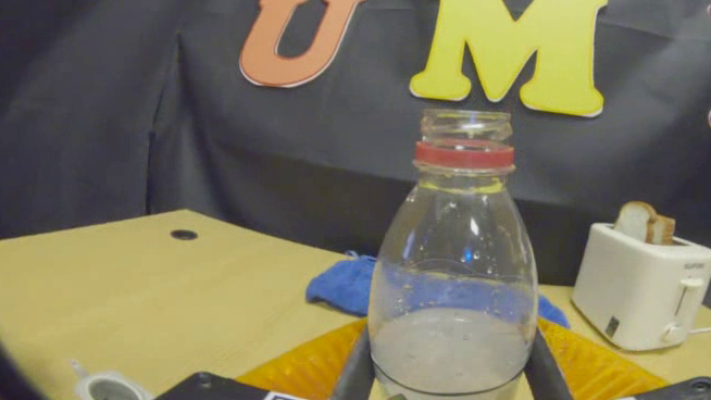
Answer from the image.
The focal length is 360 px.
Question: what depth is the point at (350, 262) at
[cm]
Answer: 54.5

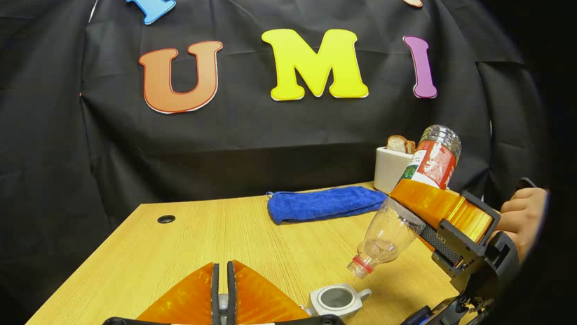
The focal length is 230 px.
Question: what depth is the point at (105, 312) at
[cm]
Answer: 17.1

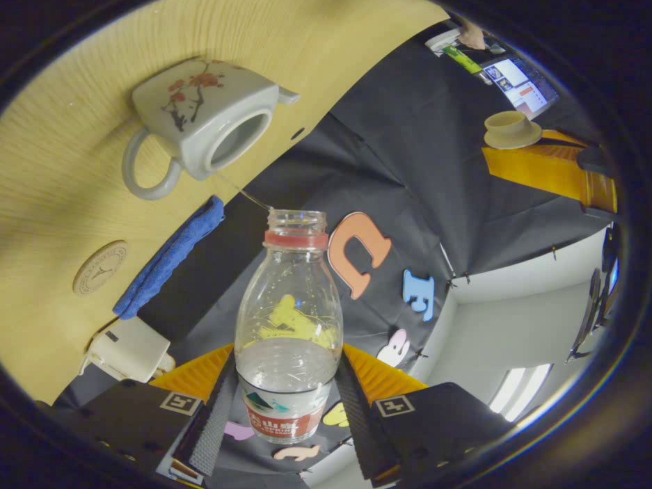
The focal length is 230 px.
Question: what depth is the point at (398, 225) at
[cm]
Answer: 107.4

